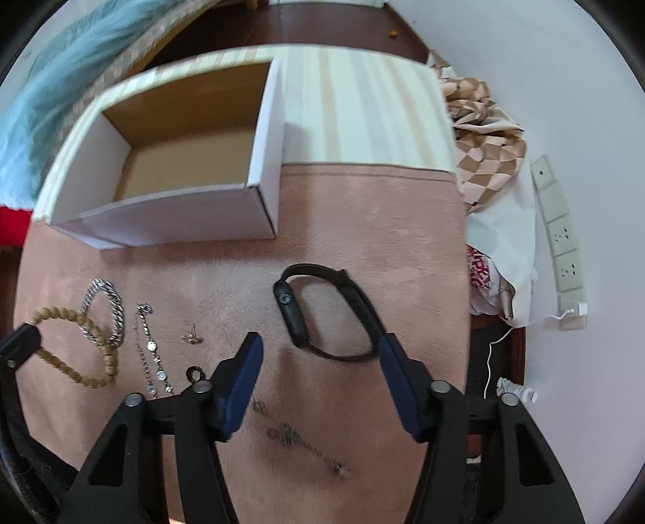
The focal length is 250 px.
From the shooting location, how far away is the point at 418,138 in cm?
19.8

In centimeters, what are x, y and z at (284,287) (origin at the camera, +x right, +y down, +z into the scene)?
(-2.0, 0.7, 13.5)

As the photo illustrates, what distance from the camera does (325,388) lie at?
0.499ft

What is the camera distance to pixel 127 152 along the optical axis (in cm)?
17.9

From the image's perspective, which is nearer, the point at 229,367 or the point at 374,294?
the point at 229,367

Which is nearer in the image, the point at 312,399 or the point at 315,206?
the point at 312,399

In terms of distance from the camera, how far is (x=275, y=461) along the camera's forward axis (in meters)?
0.14

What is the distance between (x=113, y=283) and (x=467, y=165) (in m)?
0.69

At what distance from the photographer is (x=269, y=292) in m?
0.16

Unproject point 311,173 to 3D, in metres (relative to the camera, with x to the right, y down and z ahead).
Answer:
(-0.007, -0.079, 0.184)

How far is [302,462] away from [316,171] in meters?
0.22

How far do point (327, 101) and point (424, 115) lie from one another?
0.10m

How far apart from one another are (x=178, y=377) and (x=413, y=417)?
16.0 centimetres

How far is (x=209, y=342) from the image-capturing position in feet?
0.51

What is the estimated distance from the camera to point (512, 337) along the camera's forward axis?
0.56 metres

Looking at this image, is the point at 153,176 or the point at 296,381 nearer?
the point at 296,381

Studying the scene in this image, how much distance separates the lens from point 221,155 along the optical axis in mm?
184

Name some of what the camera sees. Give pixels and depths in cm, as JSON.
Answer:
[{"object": "black smartwatch", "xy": [323, 310], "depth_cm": 16.3}]
